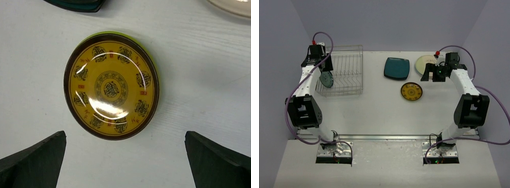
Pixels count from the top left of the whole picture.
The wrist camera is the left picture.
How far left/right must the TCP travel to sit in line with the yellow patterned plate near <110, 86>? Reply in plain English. Approximately 2.0 cm to the left.
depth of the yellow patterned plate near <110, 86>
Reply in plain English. 29.1 cm, roughly.
